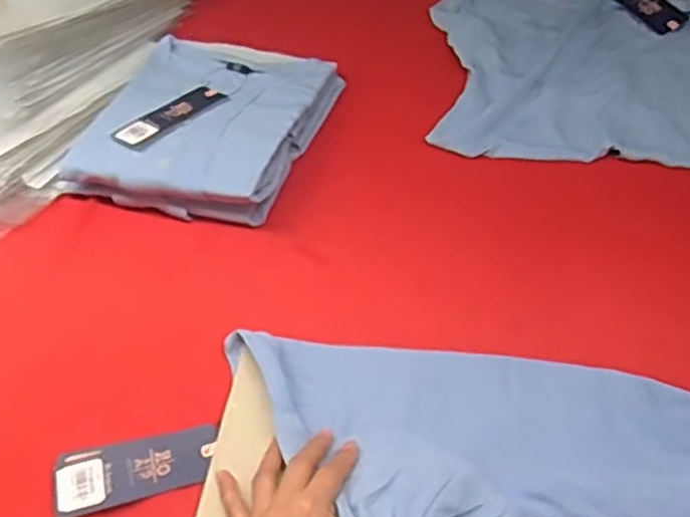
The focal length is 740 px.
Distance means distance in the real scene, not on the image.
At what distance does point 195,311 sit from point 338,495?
0.229m

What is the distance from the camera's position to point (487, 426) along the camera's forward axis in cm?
54.8

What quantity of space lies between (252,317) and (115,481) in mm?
175

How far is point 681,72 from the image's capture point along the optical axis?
80.9 cm

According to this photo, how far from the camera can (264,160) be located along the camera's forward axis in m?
0.713

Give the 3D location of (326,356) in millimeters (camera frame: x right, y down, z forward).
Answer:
(-14, 80, 607)

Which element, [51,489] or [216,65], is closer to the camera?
[51,489]

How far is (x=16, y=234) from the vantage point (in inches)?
28.83

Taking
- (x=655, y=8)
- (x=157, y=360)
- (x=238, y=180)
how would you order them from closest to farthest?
1. (x=157, y=360)
2. (x=238, y=180)
3. (x=655, y=8)

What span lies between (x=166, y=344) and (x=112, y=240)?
5.23 inches

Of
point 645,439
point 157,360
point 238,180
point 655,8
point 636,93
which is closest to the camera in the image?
point 645,439

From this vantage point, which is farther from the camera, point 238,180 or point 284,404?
point 238,180

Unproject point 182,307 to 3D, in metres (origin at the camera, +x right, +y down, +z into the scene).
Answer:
(-0.145, 0.043, 0.667)

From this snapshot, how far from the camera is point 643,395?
0.561m

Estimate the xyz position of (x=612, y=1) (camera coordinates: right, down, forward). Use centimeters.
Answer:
(33.7, -32.4, 91.4)

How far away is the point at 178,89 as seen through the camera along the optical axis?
2.659 feet

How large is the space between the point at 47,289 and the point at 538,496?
1.511ft

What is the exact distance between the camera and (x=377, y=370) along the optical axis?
59.3 centimetres

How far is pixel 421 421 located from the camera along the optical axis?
556 mm

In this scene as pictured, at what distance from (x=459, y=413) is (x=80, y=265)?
0.378 metres

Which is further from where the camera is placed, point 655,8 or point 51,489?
point 655,8

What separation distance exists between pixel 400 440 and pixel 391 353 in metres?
0.076

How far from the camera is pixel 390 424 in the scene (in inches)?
22.12
